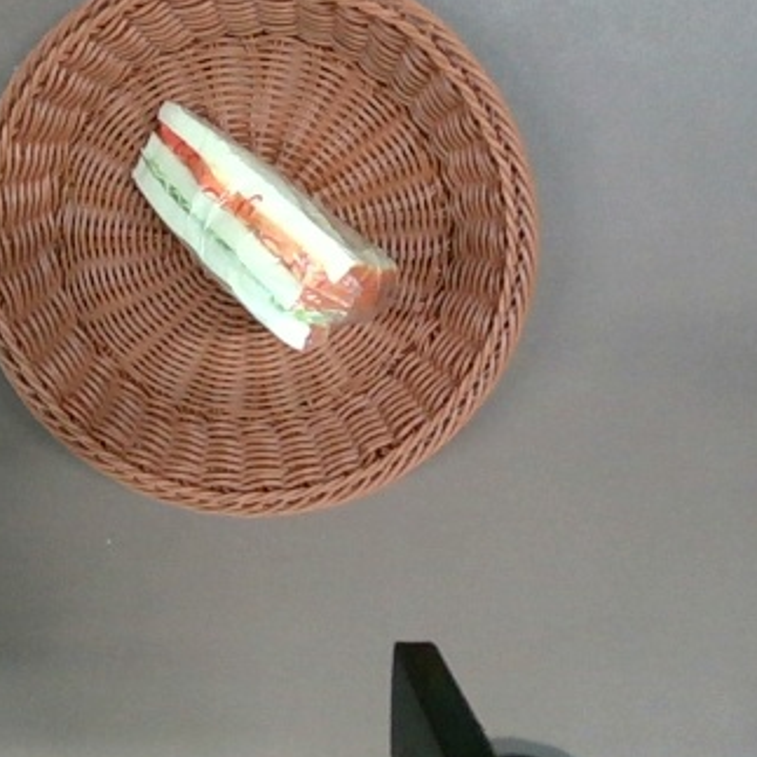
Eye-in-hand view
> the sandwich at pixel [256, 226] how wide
5.6 cm
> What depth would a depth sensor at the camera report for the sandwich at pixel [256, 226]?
41.8 cm
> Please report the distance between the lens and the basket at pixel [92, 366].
52.1 cm
